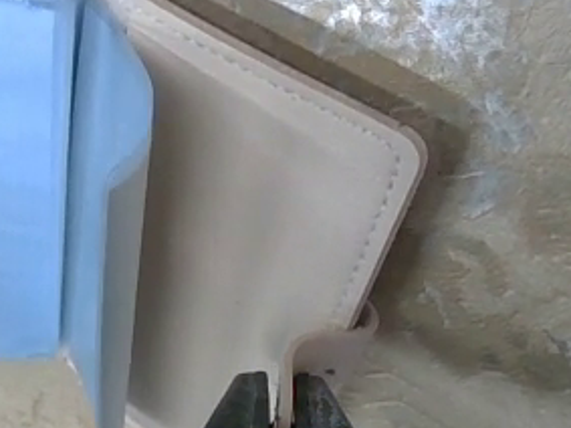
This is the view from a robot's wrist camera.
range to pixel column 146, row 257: 169 mm
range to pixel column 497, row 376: 148 mm
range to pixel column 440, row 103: 132 mm
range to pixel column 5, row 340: 179 mm
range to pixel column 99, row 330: 156 mm
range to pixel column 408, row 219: 144 mm
